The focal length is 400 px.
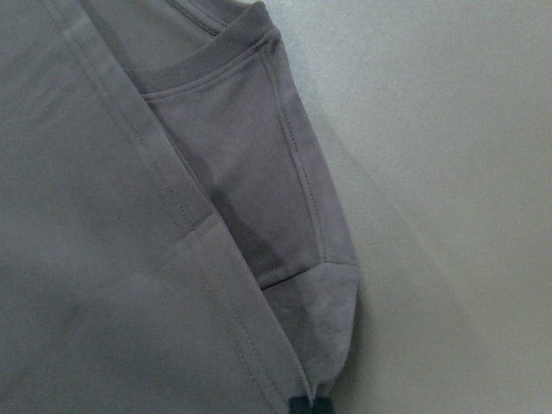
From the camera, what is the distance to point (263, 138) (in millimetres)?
219

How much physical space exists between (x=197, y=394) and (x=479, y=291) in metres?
0.14

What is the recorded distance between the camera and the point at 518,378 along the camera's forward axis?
0.18 metres

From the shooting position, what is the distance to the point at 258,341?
0.611 feet

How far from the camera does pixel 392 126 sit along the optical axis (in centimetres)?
20.8

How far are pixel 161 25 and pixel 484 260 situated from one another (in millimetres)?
223

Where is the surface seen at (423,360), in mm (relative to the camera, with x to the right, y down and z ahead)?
(70, 73, 189)

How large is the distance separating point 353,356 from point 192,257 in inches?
3.73

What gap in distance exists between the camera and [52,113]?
252 mm

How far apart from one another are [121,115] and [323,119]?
0.398ft

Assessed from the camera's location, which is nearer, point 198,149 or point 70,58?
point 198,149

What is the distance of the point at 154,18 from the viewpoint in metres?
0.24

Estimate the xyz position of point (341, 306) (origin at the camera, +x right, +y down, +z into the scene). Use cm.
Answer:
(3.1, 4.8, 19.0)

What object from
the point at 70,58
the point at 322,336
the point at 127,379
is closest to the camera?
the point at 322,336

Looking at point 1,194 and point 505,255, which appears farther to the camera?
point 1,194

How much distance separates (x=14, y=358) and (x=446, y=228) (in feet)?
0.78

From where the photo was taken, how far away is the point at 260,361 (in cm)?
18.3

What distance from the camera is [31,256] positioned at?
230 mm

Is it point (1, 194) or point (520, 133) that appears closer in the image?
point (520, 133)

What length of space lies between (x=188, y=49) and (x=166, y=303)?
0.14m

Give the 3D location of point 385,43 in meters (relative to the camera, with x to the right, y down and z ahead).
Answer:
(0.059, -0.087, 0.215)

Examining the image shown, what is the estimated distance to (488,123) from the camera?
200 millimetres

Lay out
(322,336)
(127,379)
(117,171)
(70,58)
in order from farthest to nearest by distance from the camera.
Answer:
(70,58), (117,171), (127,379), (322,336)
